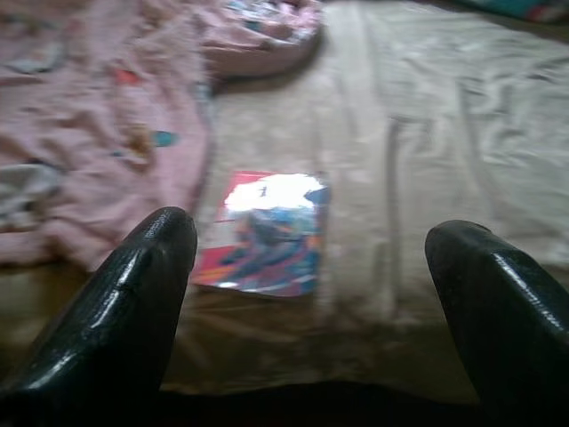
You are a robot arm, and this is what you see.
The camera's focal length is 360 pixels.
Planning a pinch grasp on the book located at (x=261, y=251): how wide is it, in centimetres? -> 14.8 centimetres
Find the depth of the book located at (x=261, y=251). I need it in centimetres. -> 44.8 centimetres
